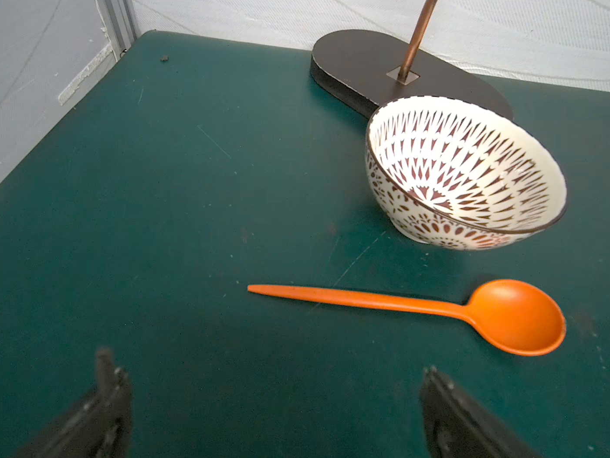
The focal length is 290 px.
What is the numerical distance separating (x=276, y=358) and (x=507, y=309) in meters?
0.135

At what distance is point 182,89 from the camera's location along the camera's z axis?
0.982 feet

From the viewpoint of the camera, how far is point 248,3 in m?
0.320

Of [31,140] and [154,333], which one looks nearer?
[154,333]

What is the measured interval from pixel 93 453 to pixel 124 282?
0.387 ft

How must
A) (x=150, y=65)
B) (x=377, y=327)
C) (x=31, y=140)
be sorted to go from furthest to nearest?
1. (x=150, y=65)
2. (x=31, y=140)
3. (x=377, y=327)

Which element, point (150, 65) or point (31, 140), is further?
point (150, 65)

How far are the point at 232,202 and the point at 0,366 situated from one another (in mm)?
154

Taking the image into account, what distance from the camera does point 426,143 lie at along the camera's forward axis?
0.731 ft

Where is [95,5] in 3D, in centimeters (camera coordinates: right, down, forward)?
(-24.9, -24.8, 31.8)

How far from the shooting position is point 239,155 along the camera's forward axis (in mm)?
246

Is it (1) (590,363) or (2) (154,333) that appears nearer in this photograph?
(2) (154,333)

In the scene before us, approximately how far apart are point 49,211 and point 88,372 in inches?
4.81

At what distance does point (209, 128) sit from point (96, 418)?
0.236 metres

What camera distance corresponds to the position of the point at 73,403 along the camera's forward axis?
5.28 inches

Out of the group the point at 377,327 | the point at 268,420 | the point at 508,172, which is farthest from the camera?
the point at 508,172

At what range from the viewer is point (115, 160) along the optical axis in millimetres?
230

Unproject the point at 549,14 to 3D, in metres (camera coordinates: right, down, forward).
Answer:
(0.257, -0.214, 0.331)

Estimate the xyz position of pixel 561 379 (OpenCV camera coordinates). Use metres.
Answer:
(0.136, 0.075, 0.174)

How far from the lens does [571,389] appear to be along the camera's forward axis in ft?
0.564

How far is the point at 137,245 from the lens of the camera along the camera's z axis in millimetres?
186

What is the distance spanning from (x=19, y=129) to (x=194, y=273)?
0.804ft

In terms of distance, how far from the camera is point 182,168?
23.1 cm
